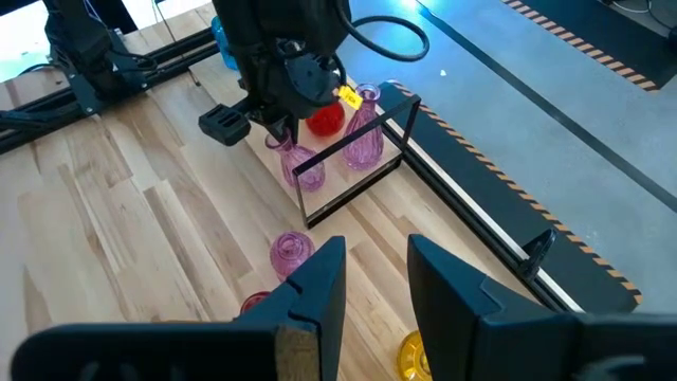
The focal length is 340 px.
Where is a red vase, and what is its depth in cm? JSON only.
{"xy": [325, 122], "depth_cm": 56.6}
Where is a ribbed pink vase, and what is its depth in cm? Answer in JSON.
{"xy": [292, 249], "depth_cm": 42.7}
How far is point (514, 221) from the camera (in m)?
1.490
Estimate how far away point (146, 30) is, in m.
0.771
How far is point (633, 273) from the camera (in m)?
1.406
